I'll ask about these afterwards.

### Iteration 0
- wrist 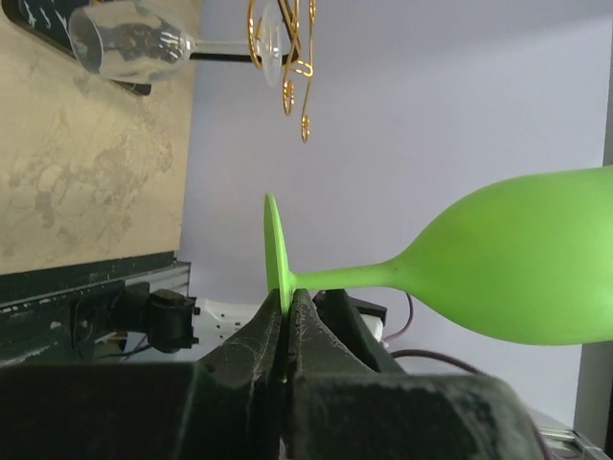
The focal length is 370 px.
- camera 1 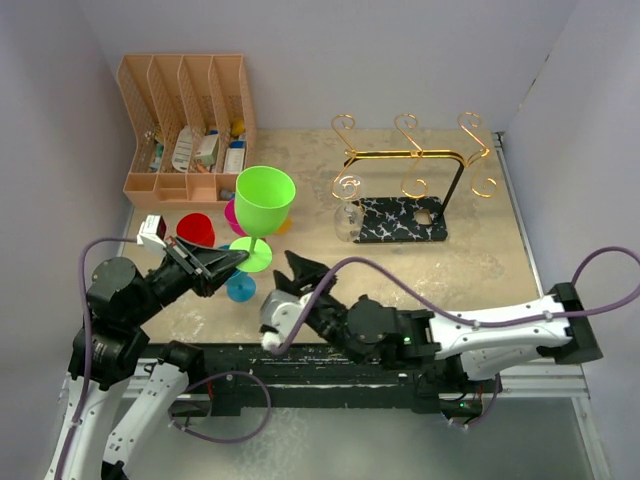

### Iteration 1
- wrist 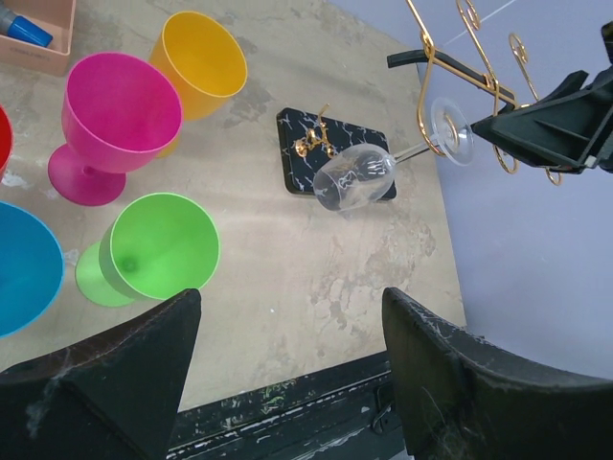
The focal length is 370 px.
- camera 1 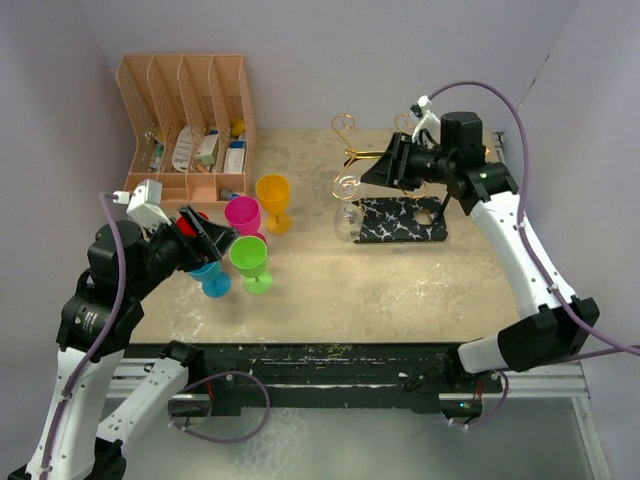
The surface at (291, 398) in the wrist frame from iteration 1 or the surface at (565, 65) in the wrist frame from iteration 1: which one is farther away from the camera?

The surface at (565, 65) in the wrist frame from iteration 1, it's more distant.

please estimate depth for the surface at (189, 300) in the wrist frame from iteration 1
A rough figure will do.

Its depth is about 133 mm.

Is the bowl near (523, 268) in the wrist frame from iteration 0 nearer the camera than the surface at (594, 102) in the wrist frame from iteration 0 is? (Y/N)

Y.

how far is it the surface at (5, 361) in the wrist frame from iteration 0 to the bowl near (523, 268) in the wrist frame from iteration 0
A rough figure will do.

roughly 527 mm

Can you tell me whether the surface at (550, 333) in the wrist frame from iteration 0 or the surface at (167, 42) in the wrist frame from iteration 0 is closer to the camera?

Looks like the surface at (550, 333) in the wrist frame from iteration 0.

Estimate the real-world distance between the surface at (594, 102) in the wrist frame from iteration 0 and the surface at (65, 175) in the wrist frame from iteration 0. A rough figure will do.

Just about 1022 mm.

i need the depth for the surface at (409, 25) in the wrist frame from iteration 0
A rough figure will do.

Somewhere near 849 mm.

